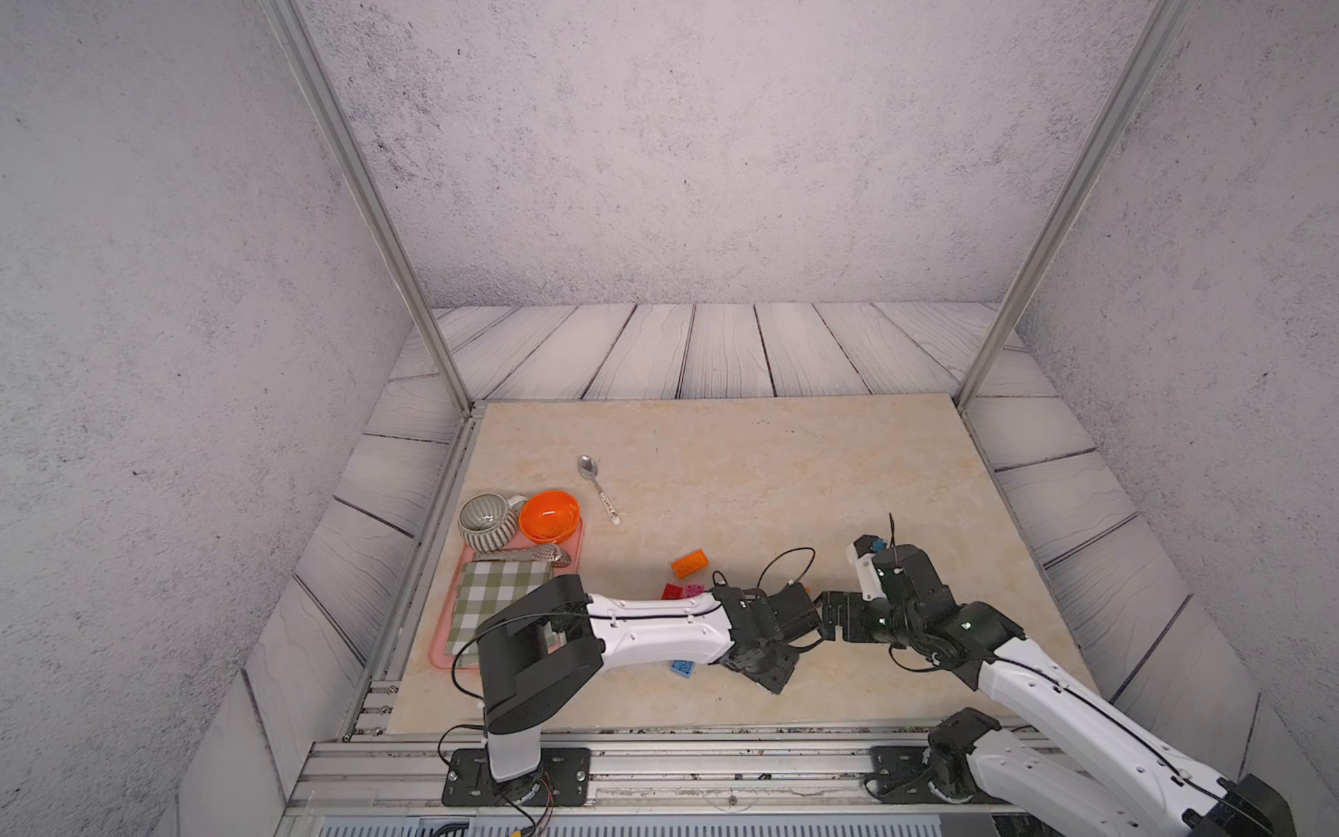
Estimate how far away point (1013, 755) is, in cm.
60.2
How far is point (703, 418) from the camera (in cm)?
120.9
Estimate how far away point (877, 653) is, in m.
0.86
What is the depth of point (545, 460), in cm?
113.2
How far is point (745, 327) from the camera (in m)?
1.12
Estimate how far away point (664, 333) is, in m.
1.14
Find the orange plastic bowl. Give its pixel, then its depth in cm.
(548, 517), 99.9 cm
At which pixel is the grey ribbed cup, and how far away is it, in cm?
(488, 521), 101.5 cm
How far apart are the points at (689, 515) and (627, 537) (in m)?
0.13
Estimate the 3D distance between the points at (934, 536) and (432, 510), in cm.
100.9
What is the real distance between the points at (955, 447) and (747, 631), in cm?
79.4
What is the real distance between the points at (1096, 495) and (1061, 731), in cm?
54.5
